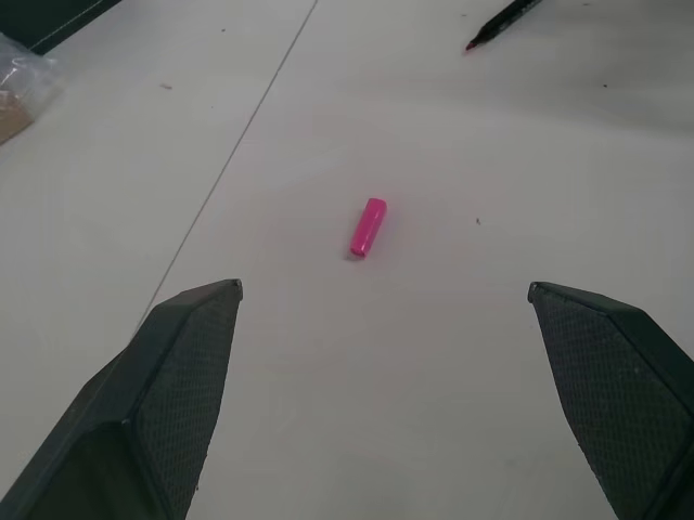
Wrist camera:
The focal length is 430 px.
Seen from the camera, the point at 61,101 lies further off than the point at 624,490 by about 29.3 centimeters.
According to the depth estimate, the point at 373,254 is 22.6 centimeters from the camera.
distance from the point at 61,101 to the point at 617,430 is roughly 44.2 centimeters
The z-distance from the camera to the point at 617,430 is 7.0 centimeters.
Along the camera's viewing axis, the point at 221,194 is 27.3 centimeters out.
